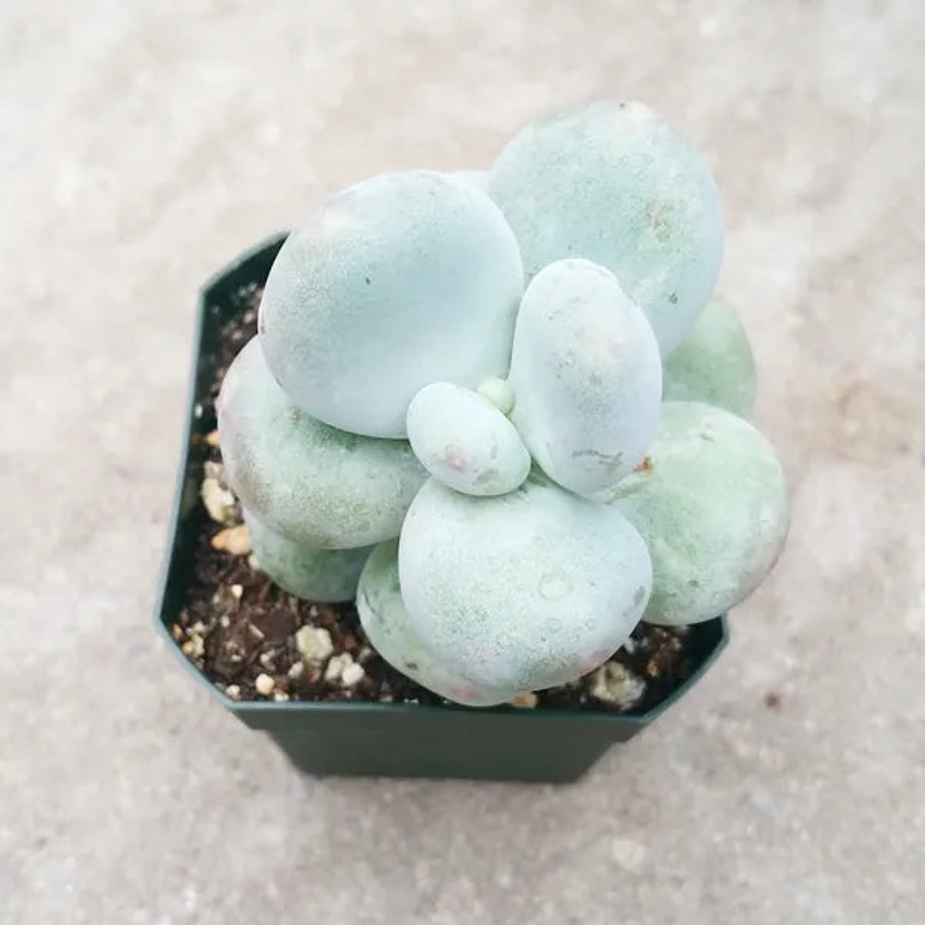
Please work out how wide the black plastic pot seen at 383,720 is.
Something like 6.6 cm.

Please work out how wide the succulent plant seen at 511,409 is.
Something like 6.0 cm.

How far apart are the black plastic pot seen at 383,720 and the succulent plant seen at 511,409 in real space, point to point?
Close to 5.6 cm.

